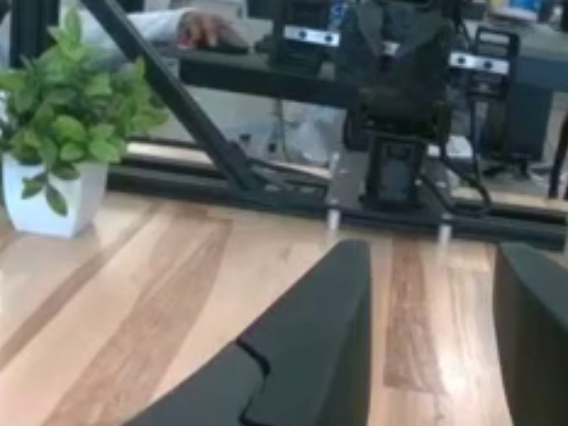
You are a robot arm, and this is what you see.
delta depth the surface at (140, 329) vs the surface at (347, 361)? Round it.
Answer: 18 in.
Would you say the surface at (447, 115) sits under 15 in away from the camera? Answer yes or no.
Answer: No.
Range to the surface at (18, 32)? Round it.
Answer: 29 in.
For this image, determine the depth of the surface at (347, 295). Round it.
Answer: 3 in.
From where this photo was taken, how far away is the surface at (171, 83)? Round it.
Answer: 30 in.
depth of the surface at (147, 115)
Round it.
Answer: 26 in.
